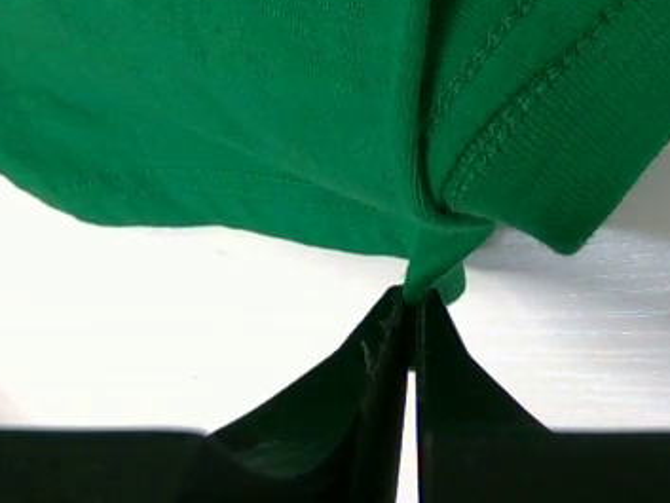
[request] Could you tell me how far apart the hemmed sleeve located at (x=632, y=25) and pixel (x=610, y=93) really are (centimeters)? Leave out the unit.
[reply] 0.8
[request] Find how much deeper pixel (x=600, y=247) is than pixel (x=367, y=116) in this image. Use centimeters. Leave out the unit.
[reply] 4.6
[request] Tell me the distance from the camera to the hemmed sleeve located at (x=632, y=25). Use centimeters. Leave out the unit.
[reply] 8.2
